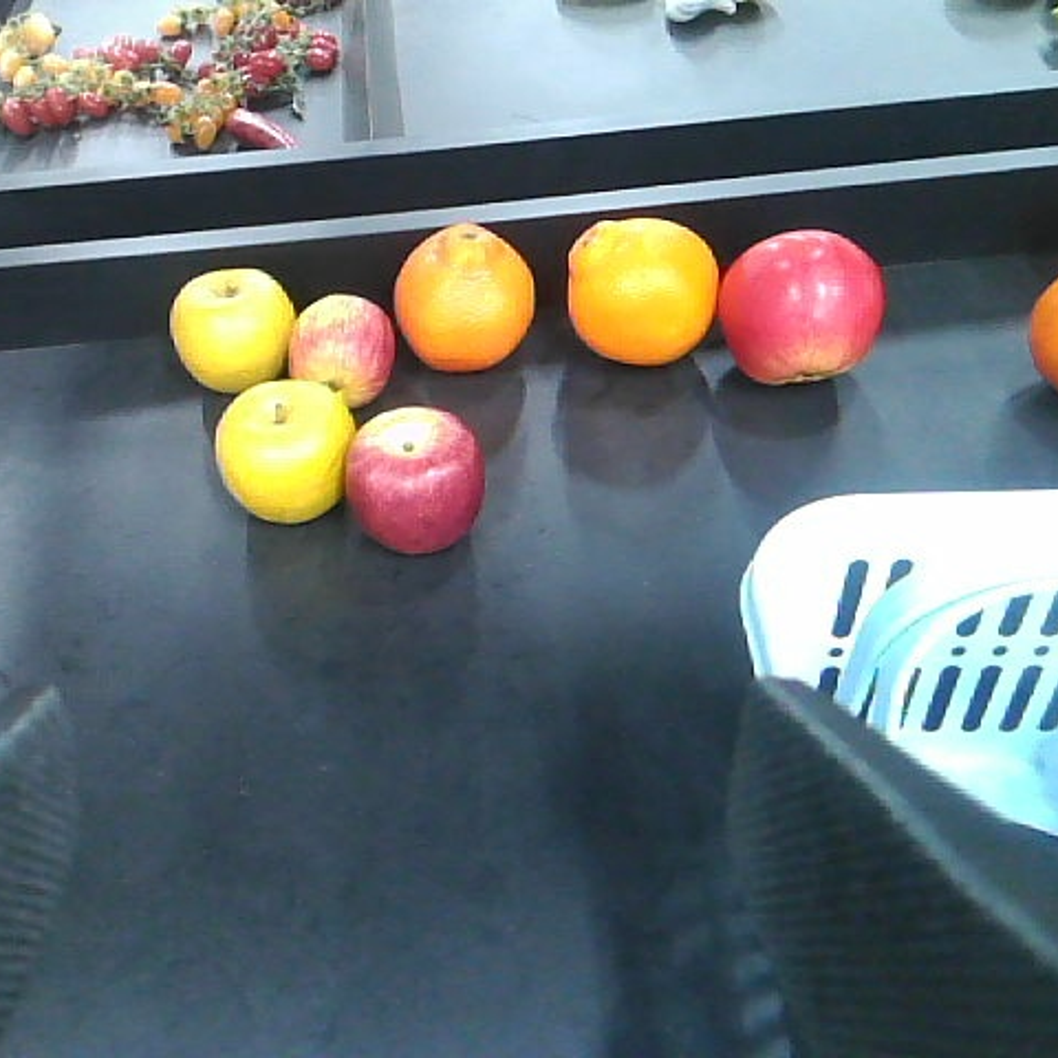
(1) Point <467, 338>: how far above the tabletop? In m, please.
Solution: It's 0.039 m up.
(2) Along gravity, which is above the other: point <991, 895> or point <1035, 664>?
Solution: Point <991, 895> is higher.
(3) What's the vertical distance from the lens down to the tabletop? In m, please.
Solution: The camera is at 0.457 m.
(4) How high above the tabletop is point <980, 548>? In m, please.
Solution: It's 0.140 m up.
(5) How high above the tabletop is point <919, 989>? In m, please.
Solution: Its height is 0.369 m.
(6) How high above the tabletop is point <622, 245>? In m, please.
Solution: Its height is 0.084 m.
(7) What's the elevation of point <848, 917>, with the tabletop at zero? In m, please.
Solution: It's 0.362 m up.
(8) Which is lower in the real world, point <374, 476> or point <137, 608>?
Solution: Point <137, 608> is lower.
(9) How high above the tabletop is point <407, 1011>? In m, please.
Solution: It's 0.000 m up.
